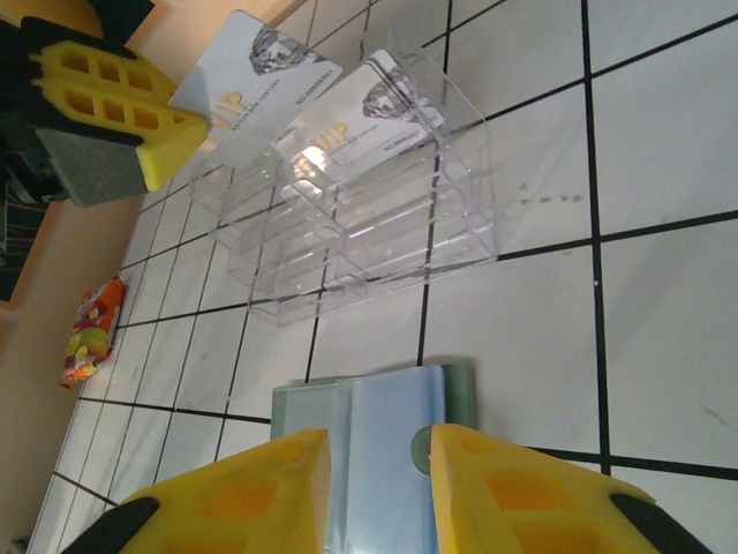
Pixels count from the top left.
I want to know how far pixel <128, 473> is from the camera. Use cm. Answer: Its depth is about 47 cm.
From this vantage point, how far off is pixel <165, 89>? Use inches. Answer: The depth is 8 in.
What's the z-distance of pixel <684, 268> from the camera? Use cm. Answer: Around 19 cm.
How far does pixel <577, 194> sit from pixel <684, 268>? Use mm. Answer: About 64 mm apart.
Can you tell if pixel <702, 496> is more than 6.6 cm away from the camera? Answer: yes
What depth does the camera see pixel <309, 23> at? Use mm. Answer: 535 mm.
